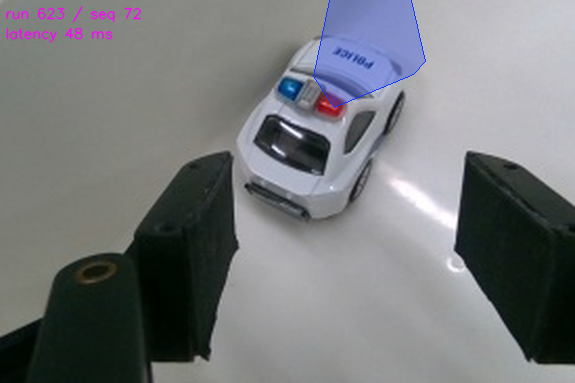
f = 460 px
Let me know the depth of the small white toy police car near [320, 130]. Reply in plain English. The depth is 131 mm.
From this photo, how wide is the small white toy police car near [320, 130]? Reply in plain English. My estimate is 37 mm.
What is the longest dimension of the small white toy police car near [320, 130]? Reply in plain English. I make the small white toy police car near [320, 130] about 64 mm.
